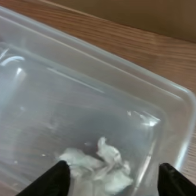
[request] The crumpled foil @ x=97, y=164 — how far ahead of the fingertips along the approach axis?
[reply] About 0.129 m.
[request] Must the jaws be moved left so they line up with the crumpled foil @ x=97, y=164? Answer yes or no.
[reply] Yes.
